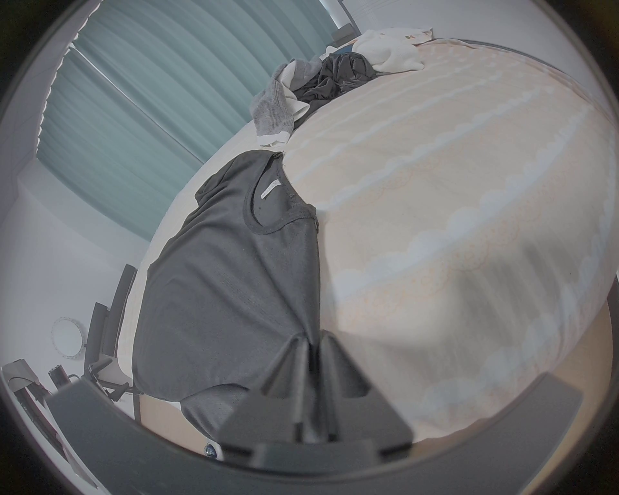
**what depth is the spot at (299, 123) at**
approximately 303 millimeters

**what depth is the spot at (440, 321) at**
approximately 64 millimeters

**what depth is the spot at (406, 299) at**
approximately 78 millimeters

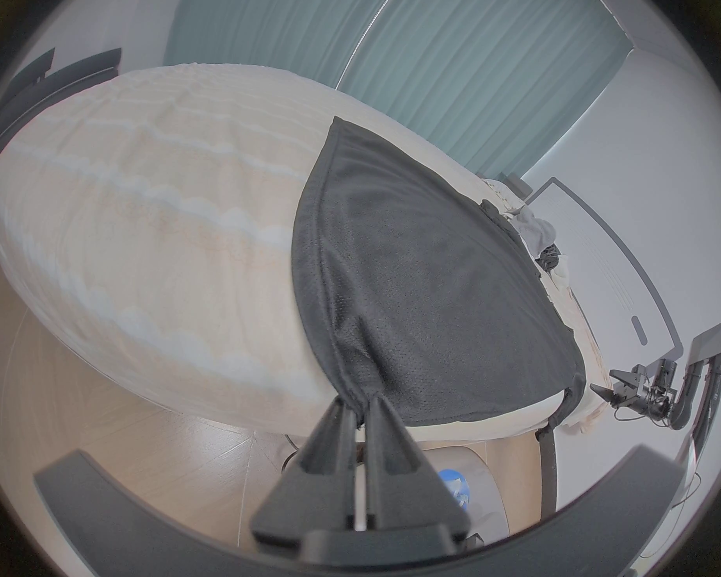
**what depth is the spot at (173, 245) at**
approximately 80 millimeters

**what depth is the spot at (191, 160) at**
approximately 111 millimeters

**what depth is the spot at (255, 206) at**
approximately 118 millimeters

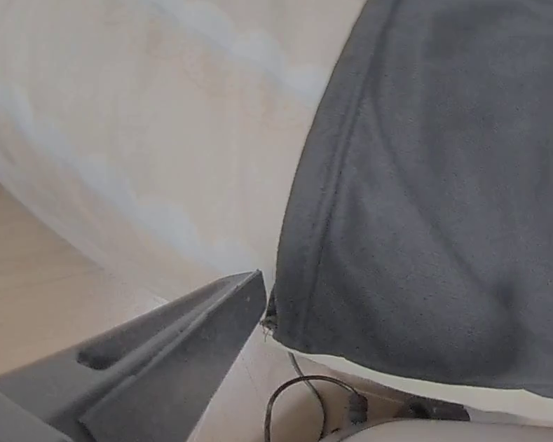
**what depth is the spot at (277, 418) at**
approximately 518 millimeters

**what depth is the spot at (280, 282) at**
approximately 134 millimeters

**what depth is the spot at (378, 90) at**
approximately 143 millimeters

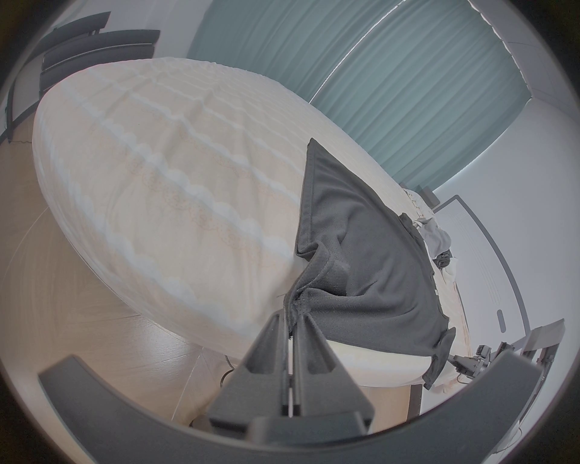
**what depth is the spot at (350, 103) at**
approximately 1158 millimeters

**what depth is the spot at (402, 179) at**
approximately 1540 millimeters

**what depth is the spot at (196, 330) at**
approximately 107 millimeters

